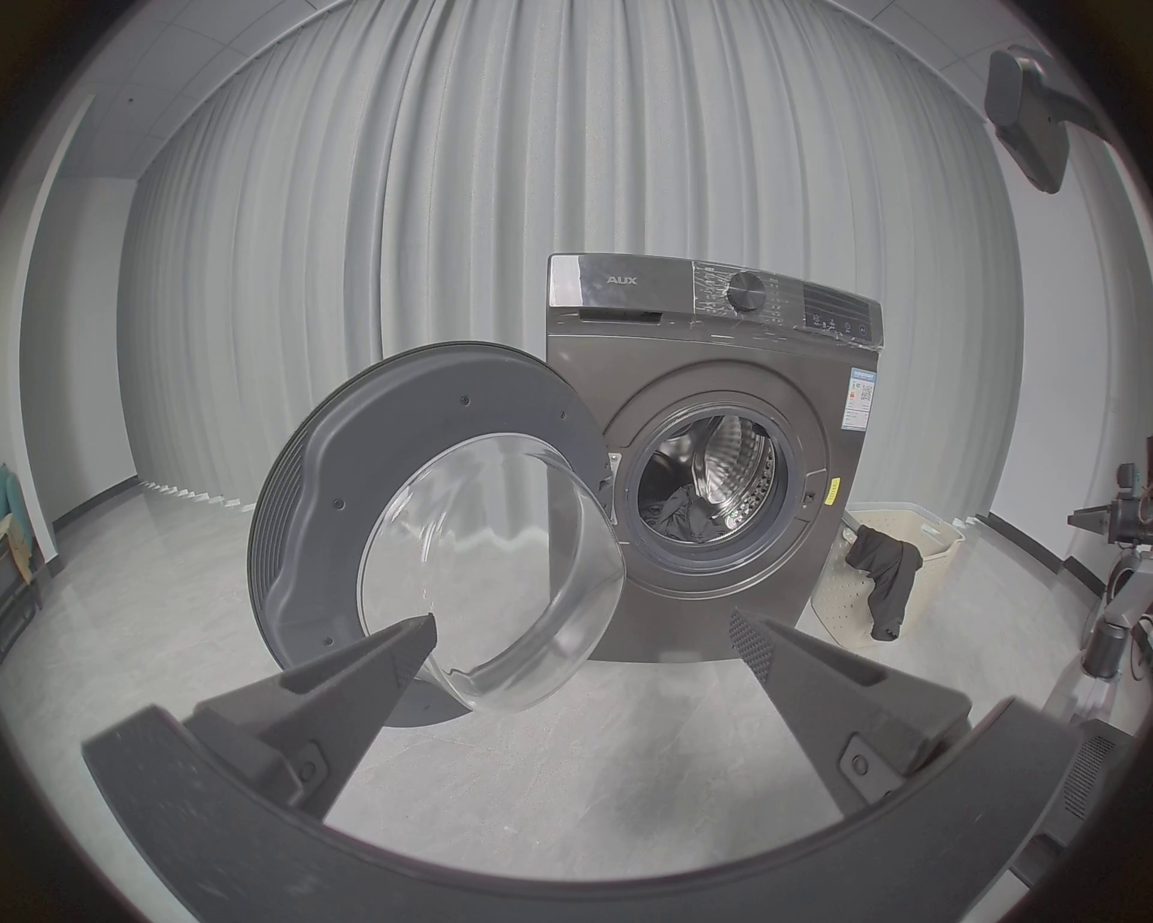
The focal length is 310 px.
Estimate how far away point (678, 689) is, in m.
0.599
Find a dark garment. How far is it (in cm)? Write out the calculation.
Position in the image: (682, 517)
Endpoints: (667, 498), (695, 542)
Span in the image = sqrt((695 - 667)^2 + (542 - 498)^2) = 52 px
Real span: about 11.6 cm
Depth = focal length * real span / span in the image = 310 * 11.6 / 52 = 69.2 cm
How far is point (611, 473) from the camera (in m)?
0.469
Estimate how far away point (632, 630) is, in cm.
62.5
